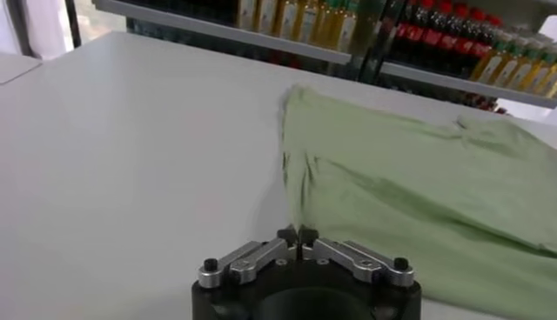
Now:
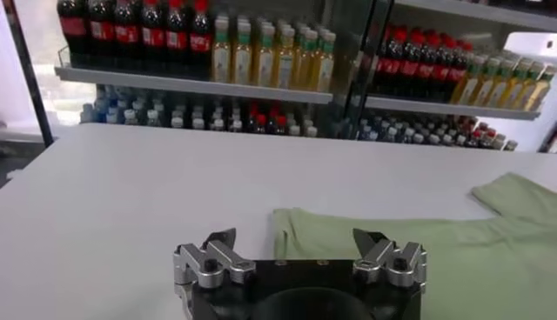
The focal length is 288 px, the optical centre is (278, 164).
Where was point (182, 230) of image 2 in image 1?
[194, 113]
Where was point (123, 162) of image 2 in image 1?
[150, 64]
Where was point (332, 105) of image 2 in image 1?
[348, 66]
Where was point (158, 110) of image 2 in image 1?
hidden
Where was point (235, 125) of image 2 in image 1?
hidden
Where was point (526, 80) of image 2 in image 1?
[554, 65]
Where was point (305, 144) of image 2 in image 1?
[312, 79]
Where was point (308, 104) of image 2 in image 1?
[327, 64]
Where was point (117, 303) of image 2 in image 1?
[139, 143]
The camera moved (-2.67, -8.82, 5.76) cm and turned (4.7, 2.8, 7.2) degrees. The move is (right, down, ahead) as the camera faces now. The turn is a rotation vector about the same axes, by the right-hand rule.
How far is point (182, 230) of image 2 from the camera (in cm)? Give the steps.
In image 1: (194, 113)
Lens distortion: small
Corrected for the turn = (194, 113) rotated by (-4.7, -2.8, -7.2) degrees = (175, 148)
Shift in y = 148 - 230 = -82 px
Pixels from centre = 148 - 164 = -16 px
Depth = (focal length × move down - pixels from centre × move ahead) / shift = (288 × (-8.82) - (-16) × 5.76) / (-82) = (-2540.16 - (-92.16)) / (-82) = -2448 / (-82) = 29.9 cm
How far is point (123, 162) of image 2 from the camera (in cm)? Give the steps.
In image 1: (150, 64)
Lens distortion: small
Corrected for the turn = (150, 64) rotated by (-4.7, -2.8, -7.2) degrees = (126, 105)
Shift in y = 105 - 162 = -57 px
Pixels from centre = 105 - 164 = -59 px
Depth = (focal length × move down - pixels from centre × move ahead) / shift = (288 × (-8.82) - (-59) × 5.76) / (-57) = (-2540.16 - (-339.84)) / (-57) = -2200.32 / (-57) = 38.6 cm
